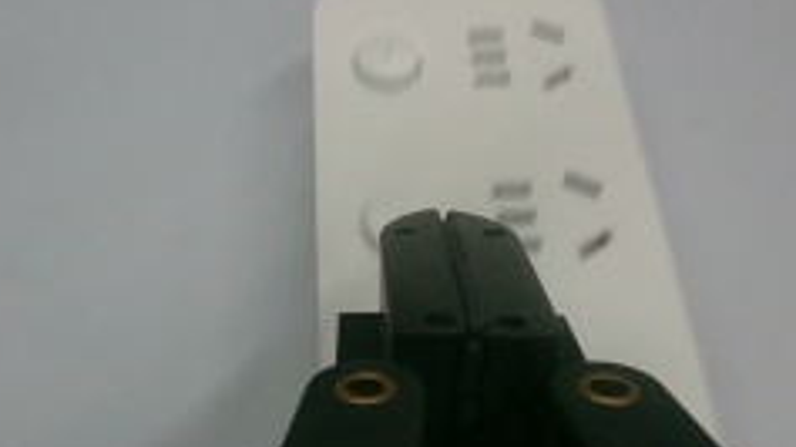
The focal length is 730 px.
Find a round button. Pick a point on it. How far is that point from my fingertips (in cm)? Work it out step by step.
Where the fingertips would meet: at (422, 274), depth ≈ 10.8 cm
Round button: at (387, 55), depth ≈ 16.4 cm
Forward = object depth - fingertip depth = 16.4 - 10.8 = 5.6 cm
Right of the fingertips ≈ -0.5 cm
Down from the fingertips ≈ -5.2 cm
Distance = √(forward² + right² + down²) = √(5.6² + (-0.5)² + (-5.2)²) = 7.7 cm
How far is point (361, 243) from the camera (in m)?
0.144
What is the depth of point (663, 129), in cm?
19.4
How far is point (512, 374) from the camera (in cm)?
8.3
